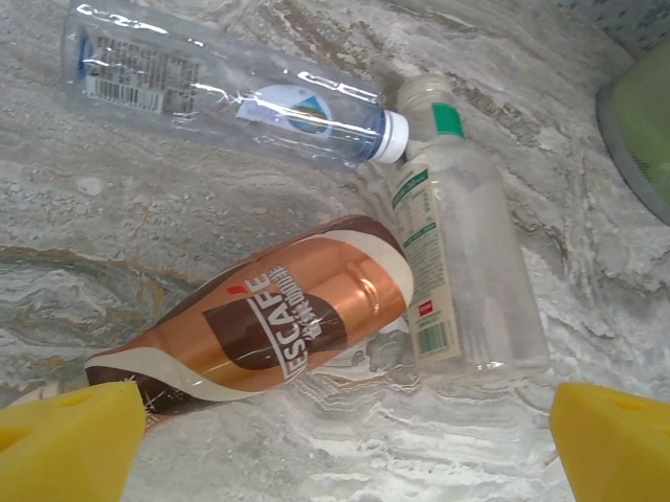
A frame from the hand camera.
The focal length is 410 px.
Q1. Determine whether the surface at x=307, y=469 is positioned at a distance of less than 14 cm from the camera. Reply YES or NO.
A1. NO

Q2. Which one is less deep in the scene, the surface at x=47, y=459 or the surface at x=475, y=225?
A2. From the camera's viewpoint, the closer of the surface at x=47, y=459 and the surface at x=475, y=225 is the surface at x=47, y=459.

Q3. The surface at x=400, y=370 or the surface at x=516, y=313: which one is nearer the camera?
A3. Comparing how far the surface at x=400, y=370 and the surface at x=516, y=313 are from the camera, the nearer is the surface at x=516, y=313.

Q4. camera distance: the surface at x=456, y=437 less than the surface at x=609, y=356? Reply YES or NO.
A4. YES

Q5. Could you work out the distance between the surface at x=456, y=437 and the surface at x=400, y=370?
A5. Taking depth into account, the surface at x=456, y=437 and the surface at x=400, y=370 are 5.3 cm apart.

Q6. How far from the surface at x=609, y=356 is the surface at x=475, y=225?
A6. Going straight from the surface at x=475, y=225 to the surface at x=609, y=356 covers 21.1 cm.

